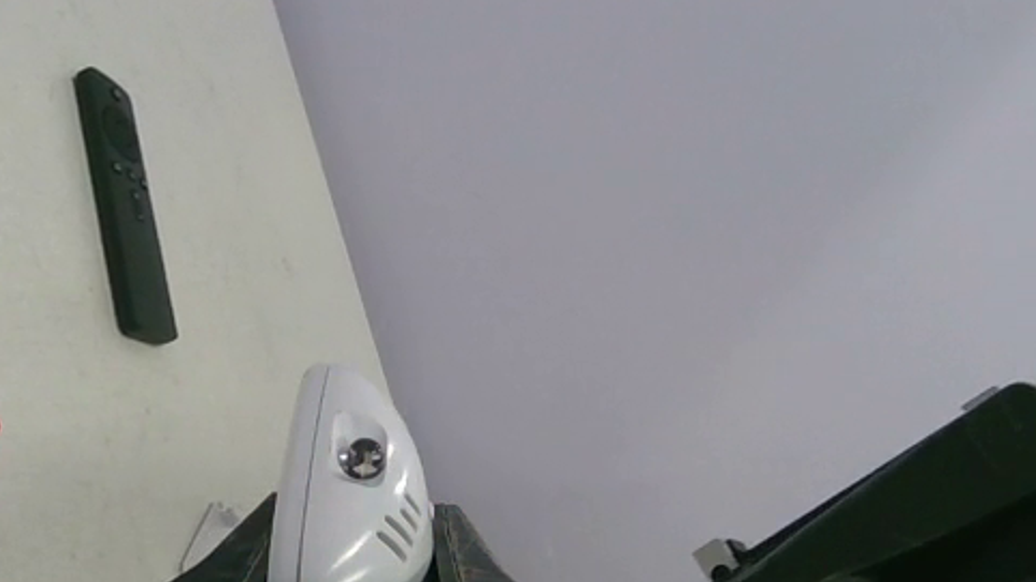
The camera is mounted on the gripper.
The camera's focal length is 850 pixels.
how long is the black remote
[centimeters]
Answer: Roughly 15.1 cm.
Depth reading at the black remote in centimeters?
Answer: Roughly 43.0 cm.
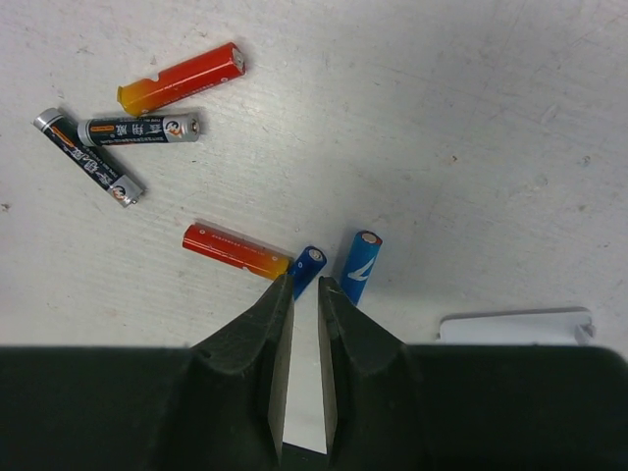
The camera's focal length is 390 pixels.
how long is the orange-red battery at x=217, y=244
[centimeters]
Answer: Roughly 4.3 cm.
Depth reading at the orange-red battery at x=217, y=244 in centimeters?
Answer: Roughly 15.6 cm.
